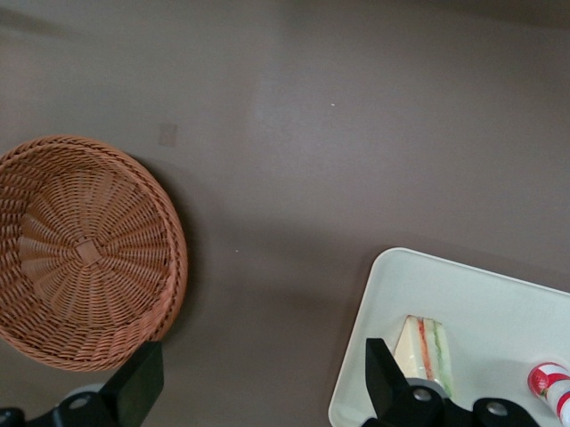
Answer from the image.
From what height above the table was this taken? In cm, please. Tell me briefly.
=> The lens's height over the table is 44.4 centimeters.
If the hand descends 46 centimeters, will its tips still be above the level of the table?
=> No
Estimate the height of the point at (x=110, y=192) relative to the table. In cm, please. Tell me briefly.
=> Relative to the table, the height of the point at (x=110, y=192) is 1.5 centimeters.
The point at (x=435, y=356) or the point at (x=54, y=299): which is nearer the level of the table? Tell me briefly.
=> Of the point at (x=435, y=356) and the point at (x=54, y=299), the point at (x=54, y=299) is lower.
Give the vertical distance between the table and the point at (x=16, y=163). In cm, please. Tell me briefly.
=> Measured up from the table, the point at (x=16, y=163) is at 5.4 centimeters.
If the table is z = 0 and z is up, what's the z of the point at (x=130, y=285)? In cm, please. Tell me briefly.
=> The point at (x=130, y=285) is 1.5 centimeters above the table.
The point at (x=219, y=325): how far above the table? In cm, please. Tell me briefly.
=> Relative to the table, the height of the point at (x=219, y=325) is 0.0 centimeters.
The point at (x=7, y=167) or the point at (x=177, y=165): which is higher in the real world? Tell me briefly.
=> Of the point at (x=7, y=167) and the point at (x=177, y=165), the point at (x=7, y=167) is higher.
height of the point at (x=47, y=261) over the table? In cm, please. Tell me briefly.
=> Measured up from the table, the point at (x=47, y=261) is at 1.8 centimeters.
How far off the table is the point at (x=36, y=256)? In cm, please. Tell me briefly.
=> Measured up from the table, the point at (x=36, y=256) is at 1.6 centimeters.
